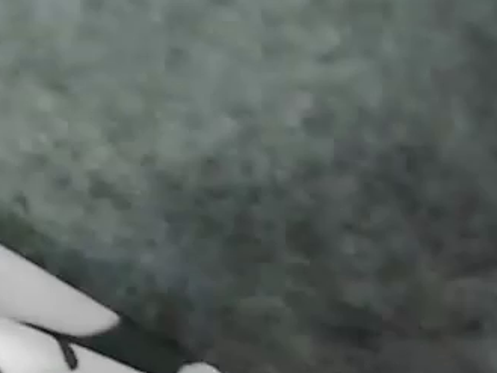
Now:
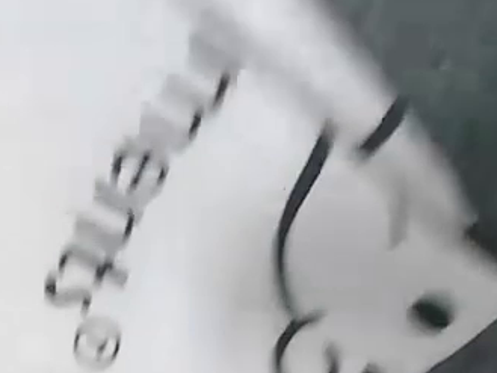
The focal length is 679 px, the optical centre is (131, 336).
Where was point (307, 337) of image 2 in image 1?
out of view
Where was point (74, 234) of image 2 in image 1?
out of view
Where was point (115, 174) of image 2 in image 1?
out of view
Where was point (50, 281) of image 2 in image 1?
out of view
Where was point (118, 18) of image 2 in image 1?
out of view
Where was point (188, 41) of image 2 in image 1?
out of view
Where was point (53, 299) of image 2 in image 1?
out of view
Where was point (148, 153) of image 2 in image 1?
out of view
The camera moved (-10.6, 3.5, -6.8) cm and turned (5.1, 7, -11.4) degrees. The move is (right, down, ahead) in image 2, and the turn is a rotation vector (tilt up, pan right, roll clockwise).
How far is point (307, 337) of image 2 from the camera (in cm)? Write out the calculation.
In image 1: out of view, so can't triangulate
Depth by eye ~ 19.4 cm
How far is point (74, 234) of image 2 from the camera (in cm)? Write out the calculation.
In image 1: out of view, so can't triangulate
Depth by eye ~ 18.3 cm
